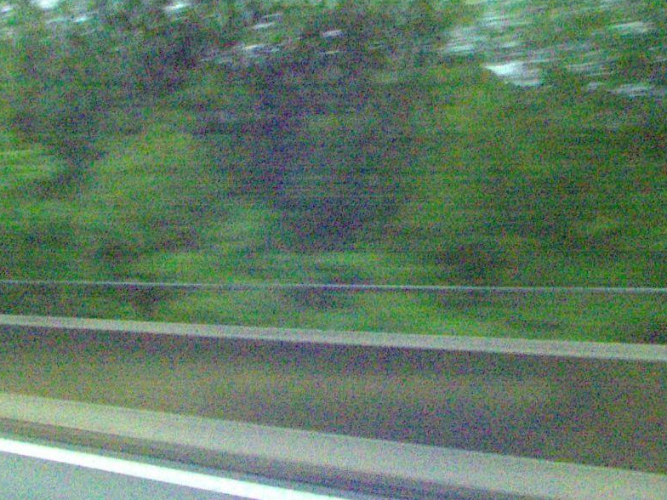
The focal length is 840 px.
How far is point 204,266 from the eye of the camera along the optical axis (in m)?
18.1

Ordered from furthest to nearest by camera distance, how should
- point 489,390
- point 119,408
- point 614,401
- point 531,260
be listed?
point 531,260
point 119,408
point 489,390
point 614,401

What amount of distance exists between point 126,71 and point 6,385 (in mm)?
17492

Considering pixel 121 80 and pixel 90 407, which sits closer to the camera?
pixel 90 407

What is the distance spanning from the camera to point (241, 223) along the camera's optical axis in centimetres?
1778

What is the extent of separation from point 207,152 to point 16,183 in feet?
17.9

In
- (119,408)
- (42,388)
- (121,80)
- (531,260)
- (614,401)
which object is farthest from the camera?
(121,80)

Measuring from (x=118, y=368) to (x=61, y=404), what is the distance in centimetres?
74

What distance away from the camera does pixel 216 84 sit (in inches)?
939

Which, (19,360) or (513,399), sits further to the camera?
(19,360)

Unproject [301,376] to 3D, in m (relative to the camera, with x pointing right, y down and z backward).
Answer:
(-0.25, 0.96, -6.56)

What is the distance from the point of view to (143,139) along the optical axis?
22.5 m

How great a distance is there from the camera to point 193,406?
720 centimetres

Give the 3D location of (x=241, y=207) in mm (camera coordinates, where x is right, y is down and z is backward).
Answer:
(-2041, -913, -18381)

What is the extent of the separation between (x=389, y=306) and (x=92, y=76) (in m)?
20.7

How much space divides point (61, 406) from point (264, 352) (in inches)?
90.6

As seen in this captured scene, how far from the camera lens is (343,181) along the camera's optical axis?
1984cm

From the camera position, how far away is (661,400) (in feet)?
17.2

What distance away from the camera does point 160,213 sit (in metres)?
20.5

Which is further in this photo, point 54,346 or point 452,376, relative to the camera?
point 54,346

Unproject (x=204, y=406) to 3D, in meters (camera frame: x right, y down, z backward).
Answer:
(-1.11, 1.28, -7.13)

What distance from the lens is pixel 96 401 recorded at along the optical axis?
25.5 feet

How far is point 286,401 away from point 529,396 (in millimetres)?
1988
